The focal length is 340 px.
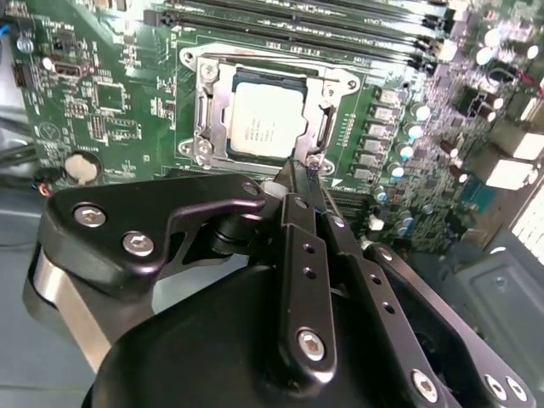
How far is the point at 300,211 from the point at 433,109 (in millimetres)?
141

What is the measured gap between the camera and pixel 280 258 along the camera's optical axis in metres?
0.09

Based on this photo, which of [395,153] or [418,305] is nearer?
[418,305]

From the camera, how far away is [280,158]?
0.22m

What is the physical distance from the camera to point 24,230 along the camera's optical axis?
8.74 inches

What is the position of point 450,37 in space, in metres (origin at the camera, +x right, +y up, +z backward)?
(0.091, 0.083, -0.169)

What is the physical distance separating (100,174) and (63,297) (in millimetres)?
175

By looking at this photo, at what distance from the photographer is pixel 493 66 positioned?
18.8 centimetres

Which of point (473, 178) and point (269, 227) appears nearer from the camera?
point (269, 227)

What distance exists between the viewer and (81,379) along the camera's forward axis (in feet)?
0.50

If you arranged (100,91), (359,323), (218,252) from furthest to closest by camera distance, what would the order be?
1. (100,91)
2. (218,252)
3. (359,323)

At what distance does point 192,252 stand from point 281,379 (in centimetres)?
5.3

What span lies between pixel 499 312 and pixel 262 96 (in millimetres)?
179

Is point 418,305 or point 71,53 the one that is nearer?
point 418,305

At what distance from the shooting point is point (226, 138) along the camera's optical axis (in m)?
0.20

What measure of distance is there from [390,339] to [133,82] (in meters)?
0.19

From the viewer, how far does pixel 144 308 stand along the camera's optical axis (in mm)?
71

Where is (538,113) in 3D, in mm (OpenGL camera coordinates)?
(153, 51, -191)

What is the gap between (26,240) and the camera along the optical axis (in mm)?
215

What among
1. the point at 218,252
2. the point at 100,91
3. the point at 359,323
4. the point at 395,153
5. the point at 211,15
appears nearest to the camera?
the point at 359,323

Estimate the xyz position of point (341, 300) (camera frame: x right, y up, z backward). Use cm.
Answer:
(1.9, -2.7, -9.1)

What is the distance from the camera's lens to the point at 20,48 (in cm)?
17.9

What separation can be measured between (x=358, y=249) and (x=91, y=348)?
0.264ft
